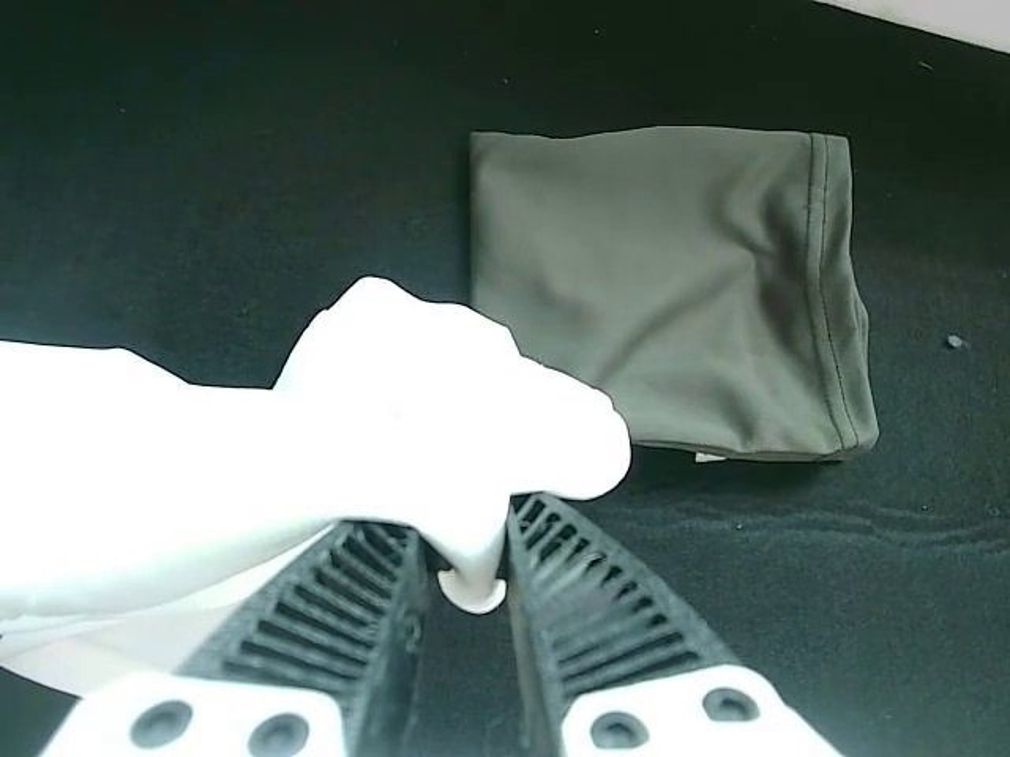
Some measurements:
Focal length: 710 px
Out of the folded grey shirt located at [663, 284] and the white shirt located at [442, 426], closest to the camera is the white shirt.
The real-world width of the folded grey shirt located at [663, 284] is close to 17.1 cm.
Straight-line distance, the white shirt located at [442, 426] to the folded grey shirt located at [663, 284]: 21.0 cm.
